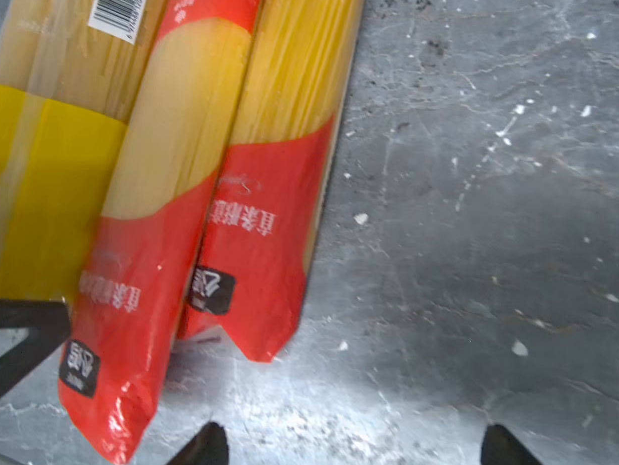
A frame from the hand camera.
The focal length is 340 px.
does the spot at [473, 298] exceed 9.9 centimetres in distance from the camera
Write 1 for yes and 0 for no.
1
Check whether the distance from the camera to the spot at [432, 186] exceeds 30 centimetres. Write 1 for yes and 0 for no.
0
How far from the spot at [378, 236] is the spot at [473, 119]? Reply in plain English.
Roughly 8.8 centimetres in a straight line.
How far off is the spot at [378, 236] from whoever took this picture? Reply in plain English.
Estimated at 19.8 centimetres.
